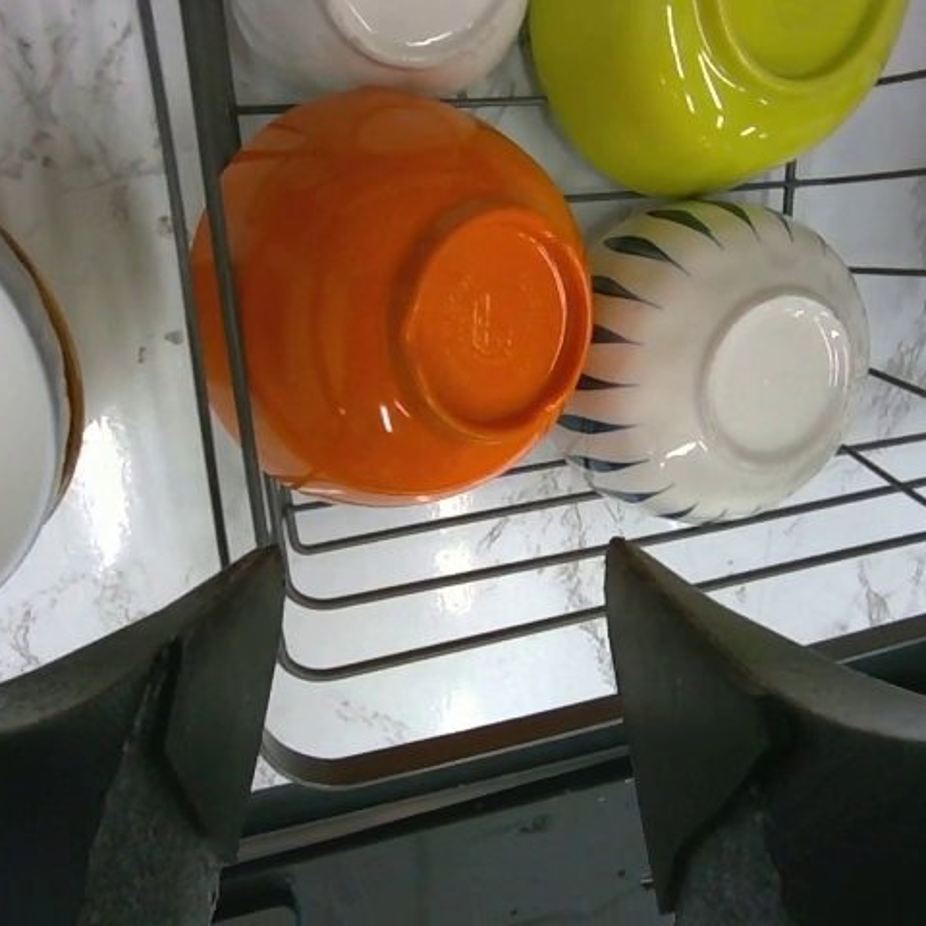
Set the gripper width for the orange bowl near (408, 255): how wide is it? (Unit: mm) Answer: 83 millimetres
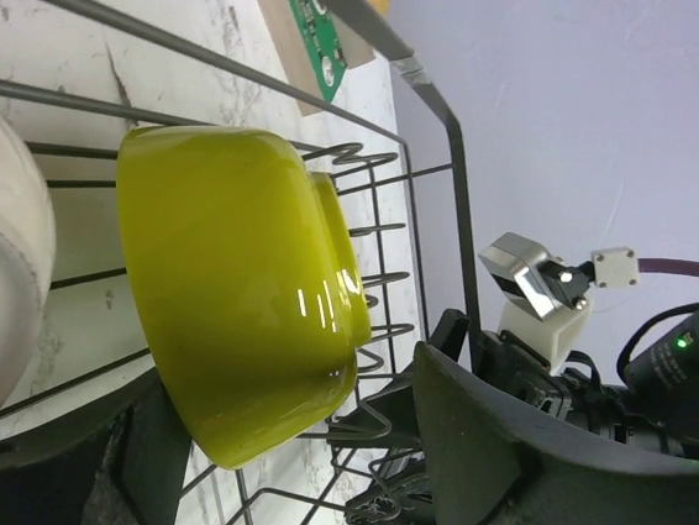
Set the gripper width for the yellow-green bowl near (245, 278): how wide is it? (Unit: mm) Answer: 52 millimetres
